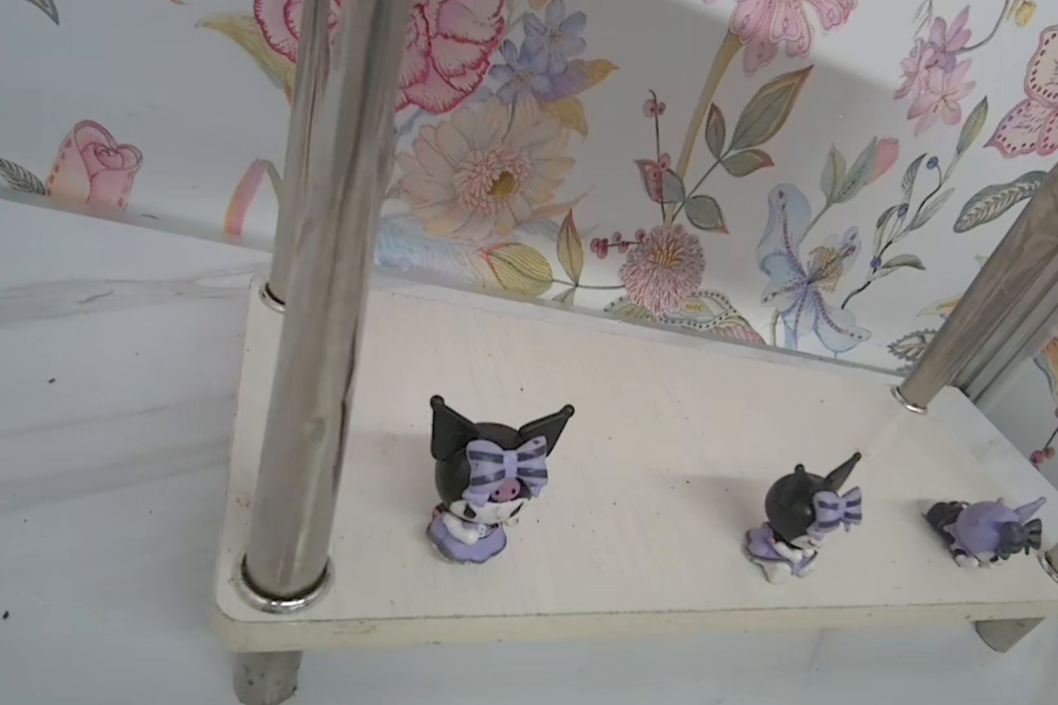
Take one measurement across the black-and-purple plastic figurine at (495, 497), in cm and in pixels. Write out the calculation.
Physical size: about 5.2 cm
Opposite edges: (491, 558), (500, 423)
Size in pixels = sqrt((500 - 491)^2 + (558 - 423)^2) = 135 px
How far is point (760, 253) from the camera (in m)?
0.673
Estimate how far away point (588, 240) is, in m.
0.606
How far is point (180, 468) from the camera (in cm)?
32.3
